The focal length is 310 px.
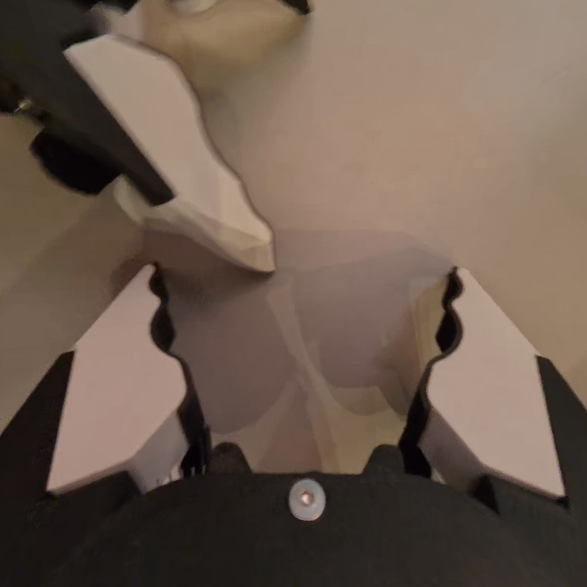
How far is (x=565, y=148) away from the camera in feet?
0.489

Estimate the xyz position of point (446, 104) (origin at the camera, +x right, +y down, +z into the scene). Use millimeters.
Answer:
(81, -99, 156)

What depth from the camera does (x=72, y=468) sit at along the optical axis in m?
0.059

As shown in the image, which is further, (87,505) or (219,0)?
(219,0)

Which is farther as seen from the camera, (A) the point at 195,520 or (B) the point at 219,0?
(B) the point at 219,0

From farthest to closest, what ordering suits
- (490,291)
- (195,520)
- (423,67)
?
1. (423,67)
2. (490,291)
3. (195,520)

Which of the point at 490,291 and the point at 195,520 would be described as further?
the point at 490,291

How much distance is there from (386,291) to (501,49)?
0.496 feet

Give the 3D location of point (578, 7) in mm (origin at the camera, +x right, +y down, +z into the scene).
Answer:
(161, -161, 164)

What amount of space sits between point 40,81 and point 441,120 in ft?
0.537

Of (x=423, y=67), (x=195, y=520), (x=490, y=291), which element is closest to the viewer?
(x=195, y=520)

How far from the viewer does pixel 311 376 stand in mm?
135

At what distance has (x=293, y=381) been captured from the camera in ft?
0.442

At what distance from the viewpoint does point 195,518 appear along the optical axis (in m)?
0.049

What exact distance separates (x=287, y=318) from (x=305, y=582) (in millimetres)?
102

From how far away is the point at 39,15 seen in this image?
7.1cm

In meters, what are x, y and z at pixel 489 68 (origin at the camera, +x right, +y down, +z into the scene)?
(0.106, -0.121, 0.159)

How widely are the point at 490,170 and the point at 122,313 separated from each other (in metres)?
0.173

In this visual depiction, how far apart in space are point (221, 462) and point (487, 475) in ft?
0.163

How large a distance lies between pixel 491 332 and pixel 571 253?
9.5 centimetres

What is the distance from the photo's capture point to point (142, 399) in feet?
0.233

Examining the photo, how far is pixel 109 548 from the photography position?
0.046 m

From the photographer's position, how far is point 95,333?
0.090 meters
